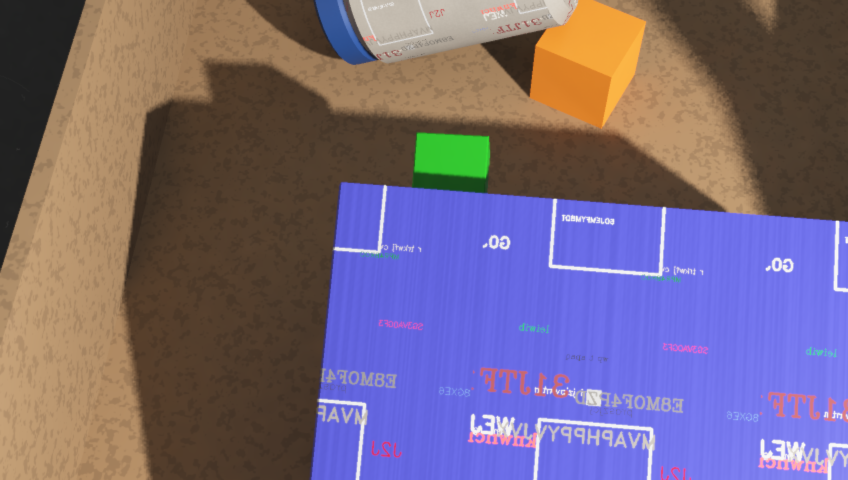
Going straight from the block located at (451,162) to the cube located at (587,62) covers 136 millimeters.
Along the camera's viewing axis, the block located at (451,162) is 504 millimeters out.
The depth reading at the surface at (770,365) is 458 millimeters.
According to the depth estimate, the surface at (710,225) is 468 millimeters from the camera.
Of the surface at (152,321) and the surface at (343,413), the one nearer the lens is the surface at (343,413).
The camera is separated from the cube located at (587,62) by 609 millimeters.
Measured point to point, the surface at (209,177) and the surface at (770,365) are 290 millimeters apart.
